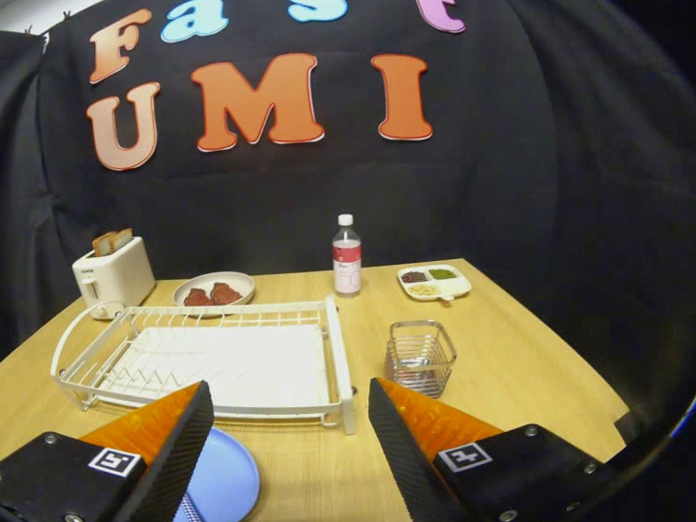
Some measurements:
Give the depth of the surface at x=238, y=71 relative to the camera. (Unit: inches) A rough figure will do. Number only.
25
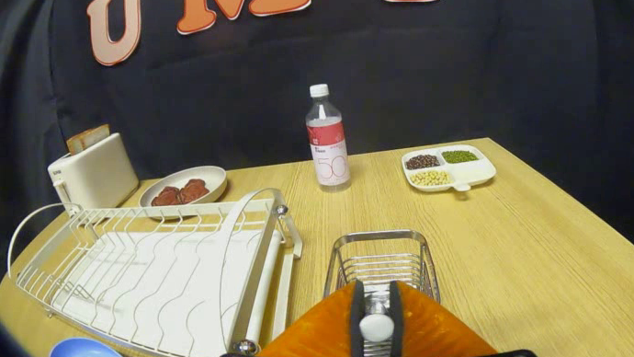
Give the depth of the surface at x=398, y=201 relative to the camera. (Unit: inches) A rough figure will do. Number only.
16
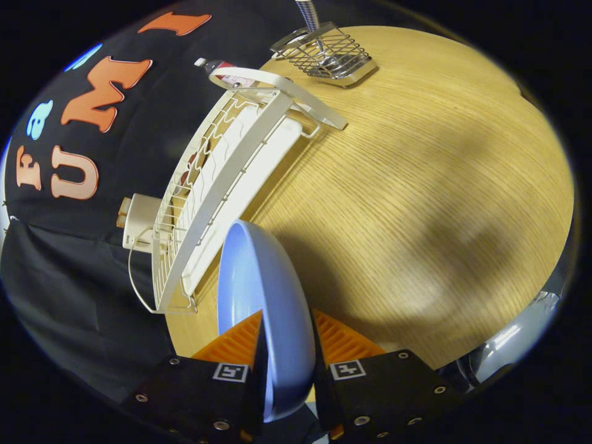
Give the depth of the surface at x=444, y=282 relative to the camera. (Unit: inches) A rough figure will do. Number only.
4
